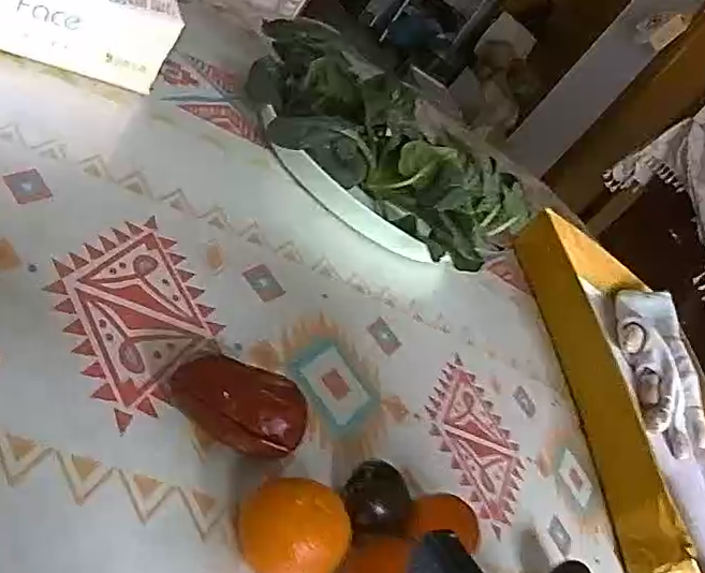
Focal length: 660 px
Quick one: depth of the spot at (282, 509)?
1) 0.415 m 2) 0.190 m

2)

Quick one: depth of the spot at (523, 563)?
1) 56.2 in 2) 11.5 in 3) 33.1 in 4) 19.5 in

2)

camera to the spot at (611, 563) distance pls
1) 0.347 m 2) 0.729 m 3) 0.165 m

1)

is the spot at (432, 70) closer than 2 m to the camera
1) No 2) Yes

1)

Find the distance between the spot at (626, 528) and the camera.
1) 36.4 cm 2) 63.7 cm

1)

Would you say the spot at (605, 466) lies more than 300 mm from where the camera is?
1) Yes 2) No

1)

